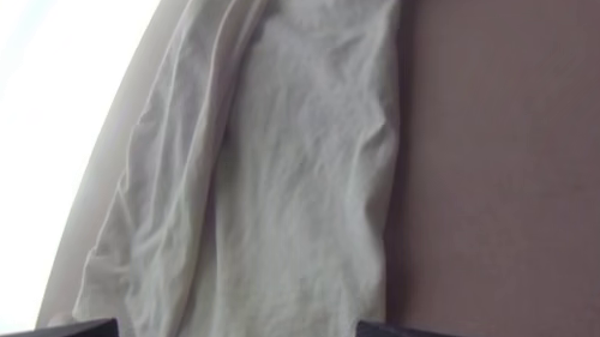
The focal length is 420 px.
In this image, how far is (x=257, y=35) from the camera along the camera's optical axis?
33.6 centimetres

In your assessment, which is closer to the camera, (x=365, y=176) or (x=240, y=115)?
(x=365, y=176)

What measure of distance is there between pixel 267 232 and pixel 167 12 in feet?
1.360

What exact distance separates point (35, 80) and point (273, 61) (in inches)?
17.84

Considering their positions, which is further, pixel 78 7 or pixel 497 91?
pixel 78 7

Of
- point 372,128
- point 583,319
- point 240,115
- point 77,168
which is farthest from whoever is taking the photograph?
point 77,168

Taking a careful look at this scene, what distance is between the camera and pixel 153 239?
0.316 m

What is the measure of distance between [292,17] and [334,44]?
0.214 ft

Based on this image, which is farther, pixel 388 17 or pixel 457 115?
pixel 388 17

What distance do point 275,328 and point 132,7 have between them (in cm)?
64.8

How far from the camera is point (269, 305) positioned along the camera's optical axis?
8.68 inches

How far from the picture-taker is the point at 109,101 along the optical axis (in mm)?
523

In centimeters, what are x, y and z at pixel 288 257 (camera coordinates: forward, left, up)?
(22.7, 0.6, -4.9)

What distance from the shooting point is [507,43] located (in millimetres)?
198

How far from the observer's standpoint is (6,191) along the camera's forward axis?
501 mm

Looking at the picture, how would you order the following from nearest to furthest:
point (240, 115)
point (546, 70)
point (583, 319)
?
point (583, 319) < point (546, 70) < point (240, 115)

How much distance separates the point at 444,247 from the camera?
6.98 inches

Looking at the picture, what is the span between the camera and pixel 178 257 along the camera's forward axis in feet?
0.903

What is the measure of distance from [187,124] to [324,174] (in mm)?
150

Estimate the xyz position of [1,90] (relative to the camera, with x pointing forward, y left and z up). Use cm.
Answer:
(50.1, 44.0, 13.6)

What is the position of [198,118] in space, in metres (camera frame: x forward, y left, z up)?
(0.333, 0.082, 0.043)

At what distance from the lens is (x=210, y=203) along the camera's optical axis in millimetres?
289

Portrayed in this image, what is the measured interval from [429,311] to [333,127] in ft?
0.406
